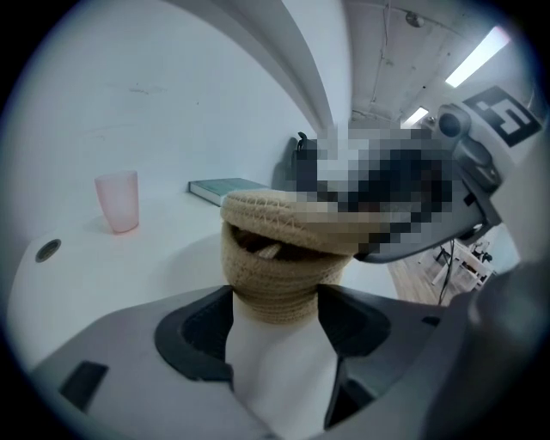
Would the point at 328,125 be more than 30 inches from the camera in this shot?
yes
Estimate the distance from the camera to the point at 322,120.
46.4 inches, roughly.
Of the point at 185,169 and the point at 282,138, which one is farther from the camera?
The point at 282,138 is more distant.
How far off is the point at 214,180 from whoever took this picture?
Roughly 17.3 inches from the viewpoint.
